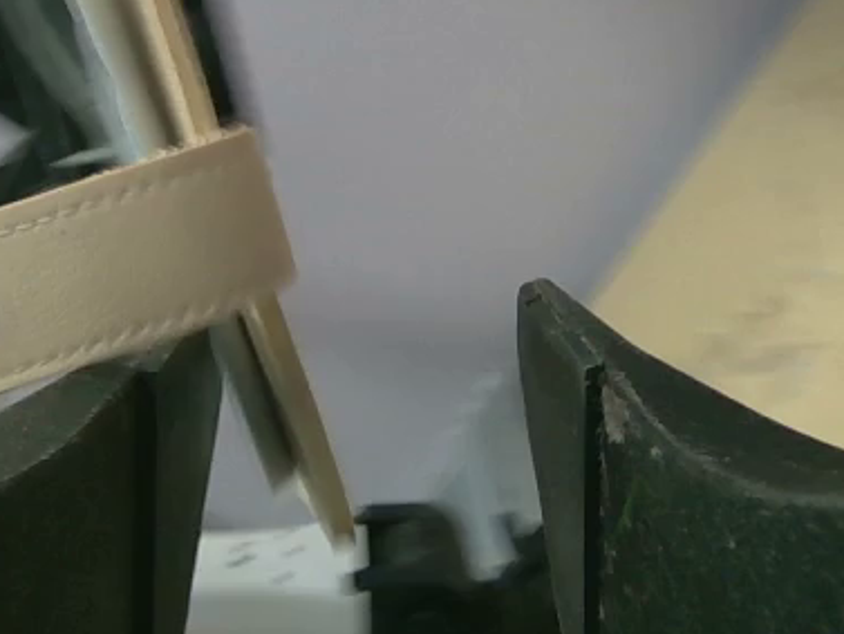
Tell me the sideways distance I'd have to cover to line up with the strap located at 97,269. Report lengths in m. Reply in plain English.
0.030 m left to line up with the strap located at 97,269.
